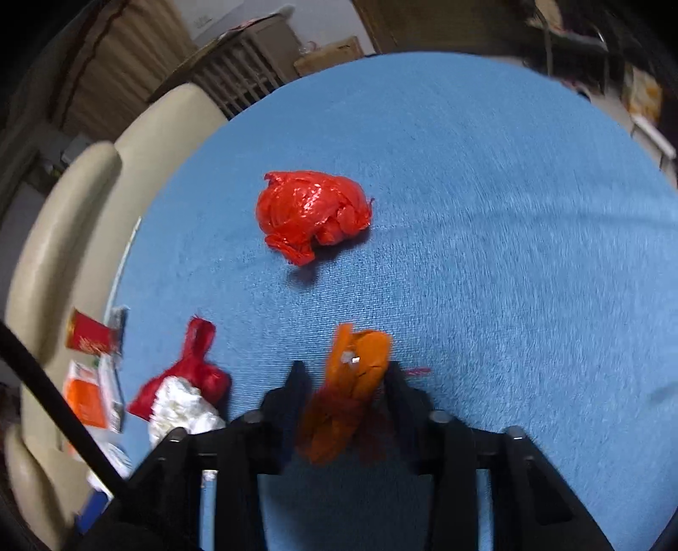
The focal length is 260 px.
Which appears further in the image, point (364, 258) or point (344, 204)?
point (364, 258)

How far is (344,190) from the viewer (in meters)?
0.135

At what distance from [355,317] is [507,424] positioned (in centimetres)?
10.1

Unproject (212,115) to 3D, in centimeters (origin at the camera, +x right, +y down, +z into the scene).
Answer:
(-39.0, -54.7, 56.0)

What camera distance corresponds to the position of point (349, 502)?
0.108 metres

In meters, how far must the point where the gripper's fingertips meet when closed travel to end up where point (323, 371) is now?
0.019

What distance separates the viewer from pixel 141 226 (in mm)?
401

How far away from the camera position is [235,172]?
28.2cm

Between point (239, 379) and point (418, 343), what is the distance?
12.0cm

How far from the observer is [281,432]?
0.252ft

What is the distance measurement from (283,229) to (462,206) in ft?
0.358

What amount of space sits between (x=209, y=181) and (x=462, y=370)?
0.377 m

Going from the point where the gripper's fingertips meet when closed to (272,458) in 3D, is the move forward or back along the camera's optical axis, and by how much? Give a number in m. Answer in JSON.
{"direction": "back", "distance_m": 0.061}

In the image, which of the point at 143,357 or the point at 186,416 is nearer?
the point at 186,416

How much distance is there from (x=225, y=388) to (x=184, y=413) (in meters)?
0.044

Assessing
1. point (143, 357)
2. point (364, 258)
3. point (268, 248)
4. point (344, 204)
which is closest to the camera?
point (344, 204)

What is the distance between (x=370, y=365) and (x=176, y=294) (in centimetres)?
22.8

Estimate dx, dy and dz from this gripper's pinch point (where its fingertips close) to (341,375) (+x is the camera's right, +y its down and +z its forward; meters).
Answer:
(-0.002, -0.001, -0.012)

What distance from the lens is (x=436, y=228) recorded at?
0.146 meters

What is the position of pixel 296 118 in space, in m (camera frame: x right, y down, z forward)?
(-0.062, -0.240, 0.281)

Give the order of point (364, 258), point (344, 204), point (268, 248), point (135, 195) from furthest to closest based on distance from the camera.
1. point (135, 195)
2. point (268, 248)
3. point (364, 258)
4. point (344, 204)

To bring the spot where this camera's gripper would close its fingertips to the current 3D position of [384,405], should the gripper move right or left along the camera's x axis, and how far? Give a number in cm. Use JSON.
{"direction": "right", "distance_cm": 2.0}

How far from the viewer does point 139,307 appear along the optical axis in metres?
0.273

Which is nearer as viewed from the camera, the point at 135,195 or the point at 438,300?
the point at 438,300

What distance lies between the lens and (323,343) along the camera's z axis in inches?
5.85

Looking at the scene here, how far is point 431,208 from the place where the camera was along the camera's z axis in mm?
153

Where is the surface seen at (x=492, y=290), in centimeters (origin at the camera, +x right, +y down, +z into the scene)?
(7.8, -0.4, 12.1)
